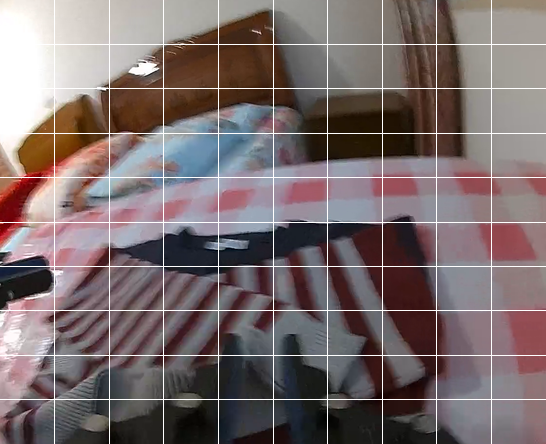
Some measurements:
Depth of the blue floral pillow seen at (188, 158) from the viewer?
About 103.3cm from the camera.
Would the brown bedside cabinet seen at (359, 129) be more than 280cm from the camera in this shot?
no
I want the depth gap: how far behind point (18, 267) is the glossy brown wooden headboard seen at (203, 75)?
141.6cm farther.
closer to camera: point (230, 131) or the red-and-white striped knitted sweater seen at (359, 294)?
The closer one is the red-and-white striped knitted sweater seen at (359, 294).
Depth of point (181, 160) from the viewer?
That's 100.7cm.
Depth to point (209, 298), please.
Point (209, 298) sits about 25.3cm away.
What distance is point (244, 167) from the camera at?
Point (244, 167) sits about 105.4cm away.
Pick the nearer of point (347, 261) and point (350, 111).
The nearer one is point (347, 261).
